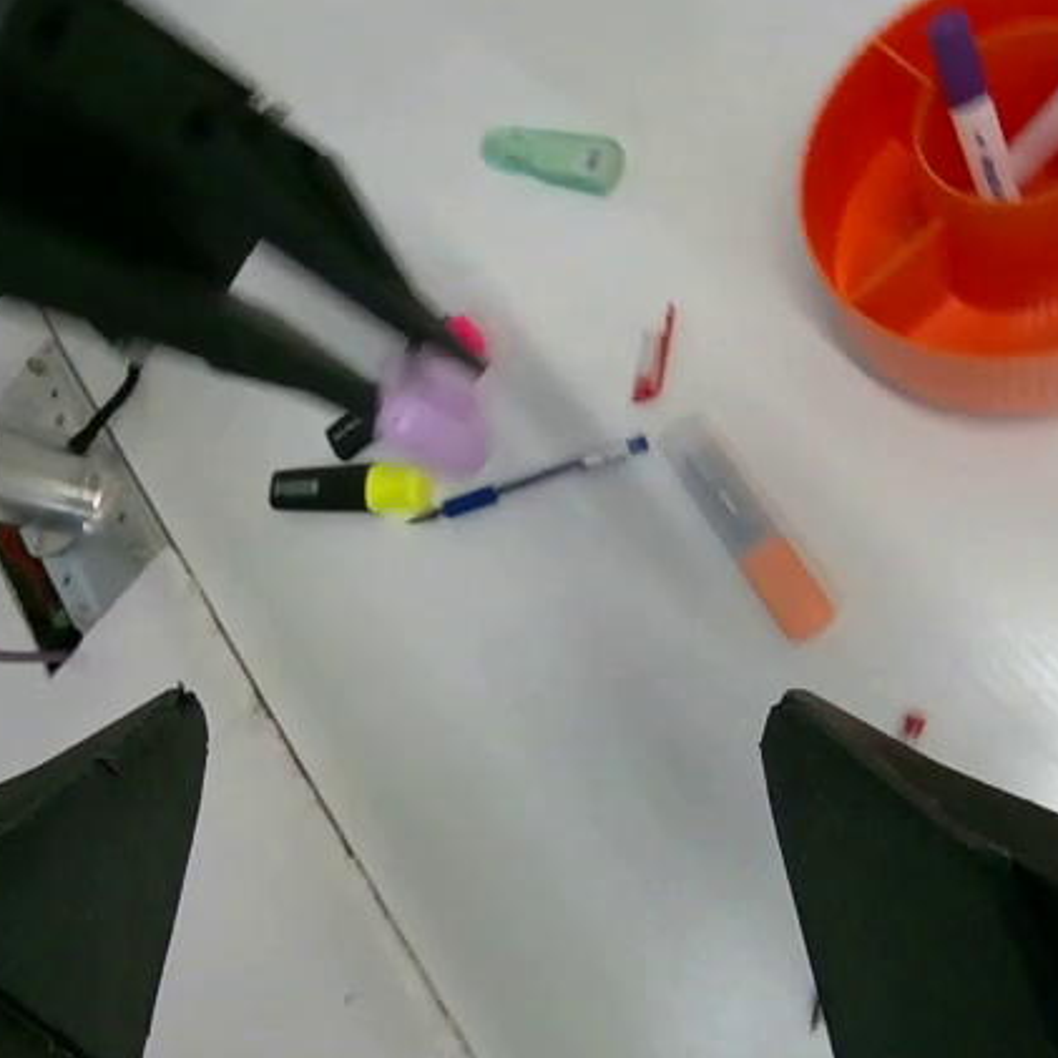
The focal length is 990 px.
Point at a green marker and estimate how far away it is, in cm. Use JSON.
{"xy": [561, 157], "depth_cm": 51.5}
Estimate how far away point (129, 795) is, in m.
0.12
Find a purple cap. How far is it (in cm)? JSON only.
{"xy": [951, 36], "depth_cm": 30.7}
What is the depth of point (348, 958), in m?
0.51
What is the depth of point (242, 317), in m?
0.22
